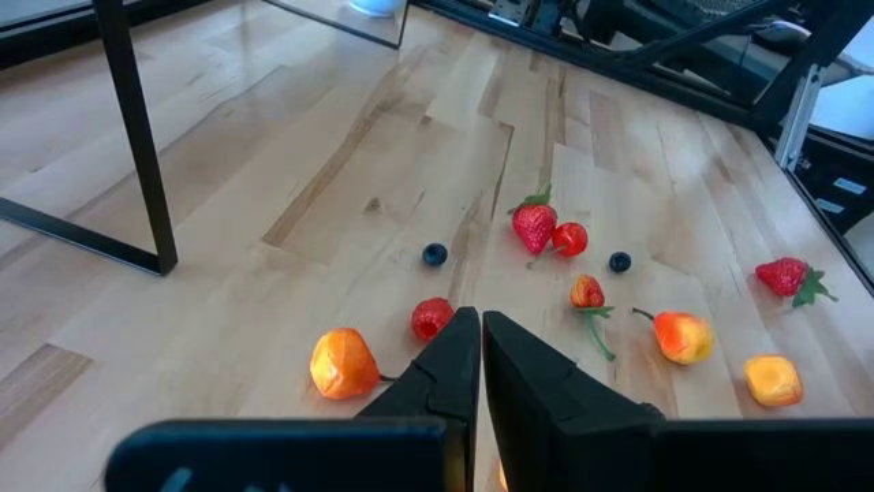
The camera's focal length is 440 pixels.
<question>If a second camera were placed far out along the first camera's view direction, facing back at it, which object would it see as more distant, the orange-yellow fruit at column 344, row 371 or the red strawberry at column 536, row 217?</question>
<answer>the orange-yellow fruit</answer>
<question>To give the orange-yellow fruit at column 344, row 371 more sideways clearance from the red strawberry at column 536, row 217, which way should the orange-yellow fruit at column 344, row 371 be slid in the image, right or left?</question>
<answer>left</answer>
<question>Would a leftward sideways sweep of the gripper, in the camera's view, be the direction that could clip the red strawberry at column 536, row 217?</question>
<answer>no</answer>
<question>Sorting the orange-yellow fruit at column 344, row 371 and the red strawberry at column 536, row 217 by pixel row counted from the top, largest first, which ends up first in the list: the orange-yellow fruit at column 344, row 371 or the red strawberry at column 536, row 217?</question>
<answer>the orange-yellow fruit</answer>
